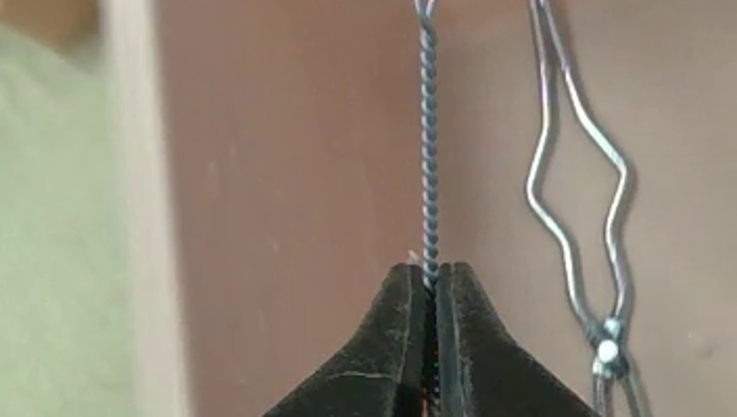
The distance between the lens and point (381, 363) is 99mm.
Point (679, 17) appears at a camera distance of 287mm.
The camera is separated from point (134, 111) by 181mm.
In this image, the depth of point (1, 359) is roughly 353mm.
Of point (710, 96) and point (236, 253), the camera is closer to point (236, 253).
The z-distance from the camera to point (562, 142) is 295mm.
